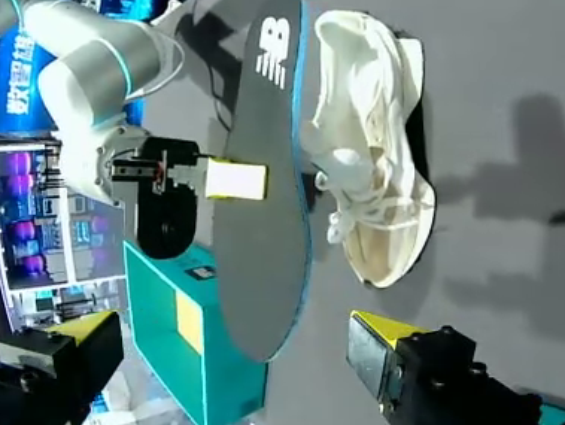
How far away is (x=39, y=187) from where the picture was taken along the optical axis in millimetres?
4526

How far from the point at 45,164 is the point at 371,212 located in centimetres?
615.5

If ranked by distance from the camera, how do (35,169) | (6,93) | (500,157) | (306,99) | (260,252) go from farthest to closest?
(35,169) > (6,93) > (306,99) > (500,157) > (260,252)

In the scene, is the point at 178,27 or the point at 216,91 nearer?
the point at 216,91

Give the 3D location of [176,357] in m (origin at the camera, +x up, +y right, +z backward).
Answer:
(-0.361, -0.253, -0.692)

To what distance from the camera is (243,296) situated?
8.46 inches

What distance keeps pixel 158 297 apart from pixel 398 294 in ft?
2.03

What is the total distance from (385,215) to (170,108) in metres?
0.64

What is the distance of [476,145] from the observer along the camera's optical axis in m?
0.28

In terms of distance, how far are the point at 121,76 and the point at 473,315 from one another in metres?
0.50

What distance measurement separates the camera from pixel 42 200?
458.8 centimetres

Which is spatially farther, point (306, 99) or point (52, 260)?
point (52, 260)

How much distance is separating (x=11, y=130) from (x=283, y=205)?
2.25 m

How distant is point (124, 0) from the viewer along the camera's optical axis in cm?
172.8

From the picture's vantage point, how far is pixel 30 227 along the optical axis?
4498 mm

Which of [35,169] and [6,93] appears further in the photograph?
[35,169]

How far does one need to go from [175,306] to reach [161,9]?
2.24 metres

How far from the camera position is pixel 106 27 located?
323 millimetres

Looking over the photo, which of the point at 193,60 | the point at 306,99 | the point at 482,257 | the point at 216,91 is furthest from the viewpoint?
the point at 193,60

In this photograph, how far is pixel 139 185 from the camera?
249 mm

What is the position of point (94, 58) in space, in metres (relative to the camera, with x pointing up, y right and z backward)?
(0.185, -0.221, -0.297)

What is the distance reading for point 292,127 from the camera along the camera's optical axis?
7.29 inches

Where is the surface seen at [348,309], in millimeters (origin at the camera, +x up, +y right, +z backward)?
(-132, 92, -414)
